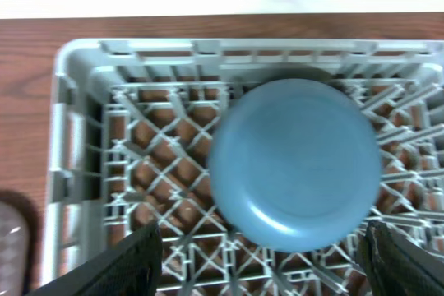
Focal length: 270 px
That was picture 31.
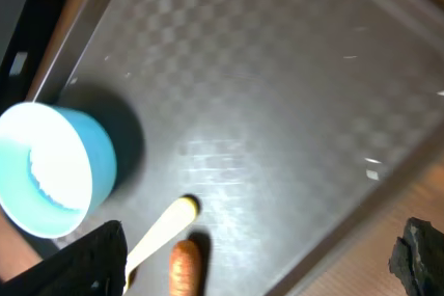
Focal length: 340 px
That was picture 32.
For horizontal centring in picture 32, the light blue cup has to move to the right.
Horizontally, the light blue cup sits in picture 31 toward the right.
